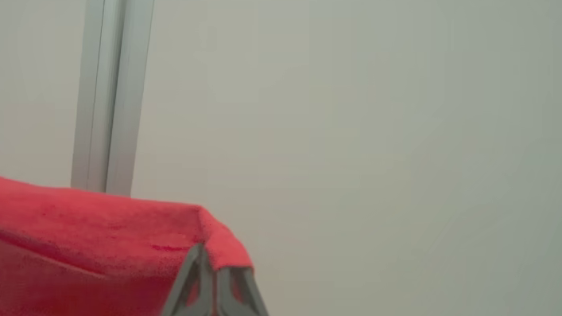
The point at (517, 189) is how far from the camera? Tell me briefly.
The point at (517, 189) sits about 337 mm away.
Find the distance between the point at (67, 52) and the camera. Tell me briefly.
Maybe 395 mm.
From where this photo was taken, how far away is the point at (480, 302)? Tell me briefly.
333 mm, roughly.
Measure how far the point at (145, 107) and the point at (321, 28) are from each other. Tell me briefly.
173 mm or so.
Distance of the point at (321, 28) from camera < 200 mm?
No
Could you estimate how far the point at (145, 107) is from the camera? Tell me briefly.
It's about 378 mm away.
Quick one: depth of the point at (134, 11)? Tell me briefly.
The point at (134, 11) sits about 391 mm away.
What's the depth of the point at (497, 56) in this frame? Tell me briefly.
It's roughly 344 mm from the lens.
